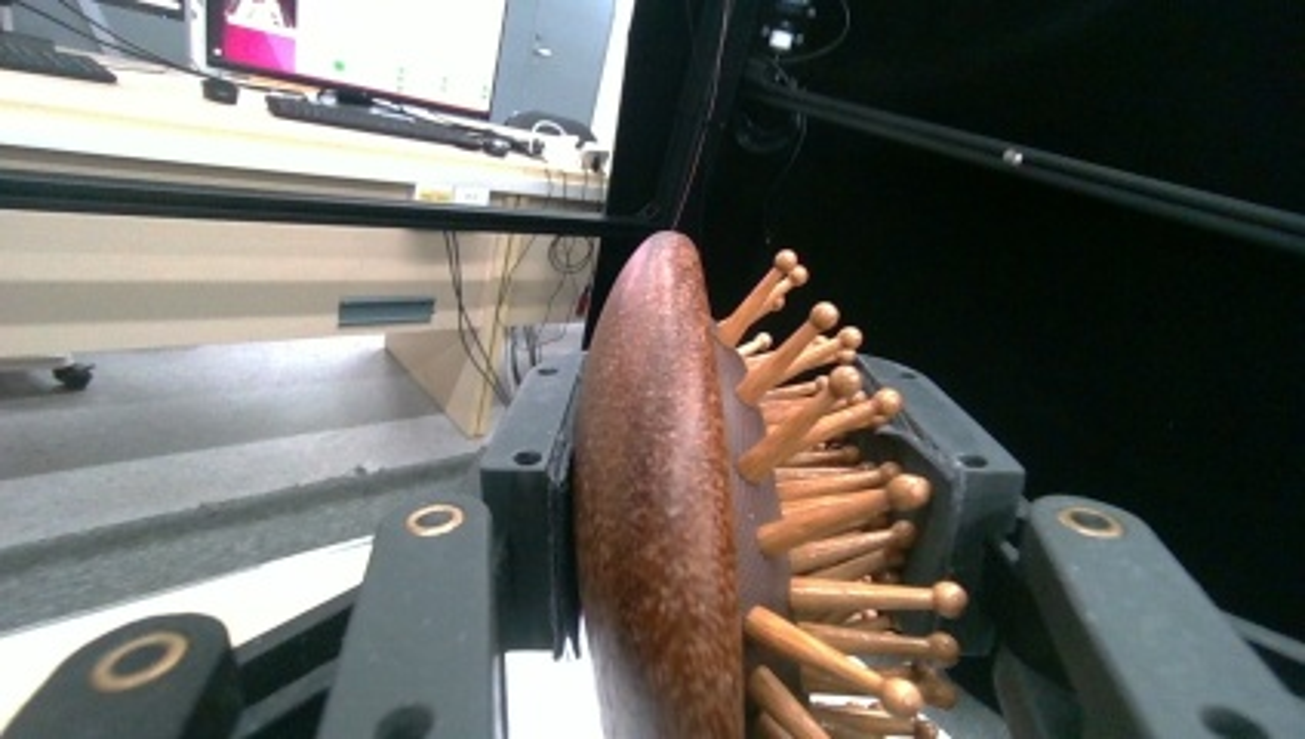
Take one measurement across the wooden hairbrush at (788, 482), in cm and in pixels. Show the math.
Actual size ≈ 4.4 cm
Opposite edges: (576, 486), (923, 481)
Size in the image = √((923 − 576)² + (486 − 481)²) = 347 px
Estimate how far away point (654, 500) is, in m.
0.071
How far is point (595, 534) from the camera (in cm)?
7.5
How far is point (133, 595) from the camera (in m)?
1.112
